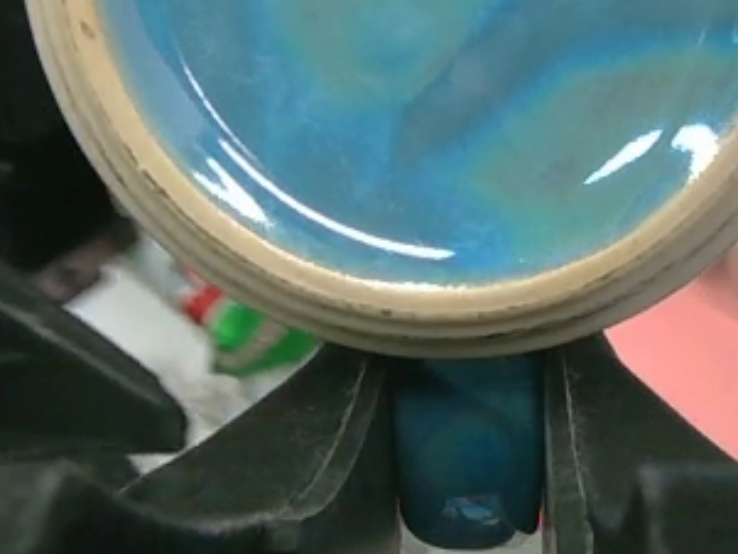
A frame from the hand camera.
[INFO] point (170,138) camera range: 3.6 in
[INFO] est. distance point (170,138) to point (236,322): 17.8 in
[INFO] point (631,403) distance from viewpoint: 3.7 in
